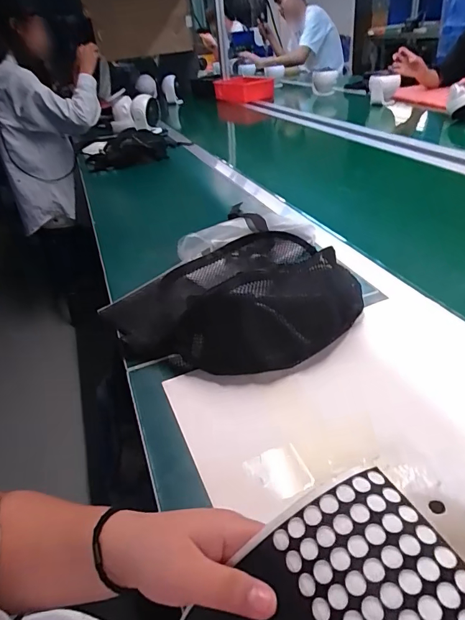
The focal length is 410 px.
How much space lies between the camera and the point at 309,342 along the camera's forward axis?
1.442ft

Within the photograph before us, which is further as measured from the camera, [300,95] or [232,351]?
[300,95]

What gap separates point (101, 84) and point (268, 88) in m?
0.821

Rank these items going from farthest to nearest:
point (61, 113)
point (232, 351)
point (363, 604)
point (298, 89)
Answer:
point (298, 89) > point (61, 113) > point (232, 351) > point (363, 604)

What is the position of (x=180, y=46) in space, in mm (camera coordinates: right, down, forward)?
(-317, -1609, 2477)

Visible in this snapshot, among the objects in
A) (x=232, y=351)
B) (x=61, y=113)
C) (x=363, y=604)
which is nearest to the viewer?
(x=363, y=604)

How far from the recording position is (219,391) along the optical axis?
429mm

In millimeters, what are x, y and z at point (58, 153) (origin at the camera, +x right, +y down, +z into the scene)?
(-659, -591, 1532)

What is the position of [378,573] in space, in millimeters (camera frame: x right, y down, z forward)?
(74, 134, 206)

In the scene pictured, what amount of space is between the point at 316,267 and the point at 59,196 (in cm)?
140.9

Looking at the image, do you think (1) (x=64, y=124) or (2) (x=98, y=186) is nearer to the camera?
(2) (x=98, y=186)

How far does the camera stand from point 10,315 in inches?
70.15

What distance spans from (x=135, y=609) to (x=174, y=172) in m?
1.143

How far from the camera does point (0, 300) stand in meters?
1.758

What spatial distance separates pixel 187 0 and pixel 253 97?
73.1cm

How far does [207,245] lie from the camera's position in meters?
0.648

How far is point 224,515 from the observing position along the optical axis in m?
0.259

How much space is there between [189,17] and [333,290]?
8.151 ft

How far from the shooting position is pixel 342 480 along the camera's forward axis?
243 millimetres

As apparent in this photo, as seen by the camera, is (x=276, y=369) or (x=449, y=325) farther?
(x=449, y=325)

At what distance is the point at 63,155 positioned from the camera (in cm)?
153.0

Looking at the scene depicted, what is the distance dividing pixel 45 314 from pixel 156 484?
66.17 inches

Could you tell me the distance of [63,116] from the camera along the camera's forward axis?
1462 millimetres
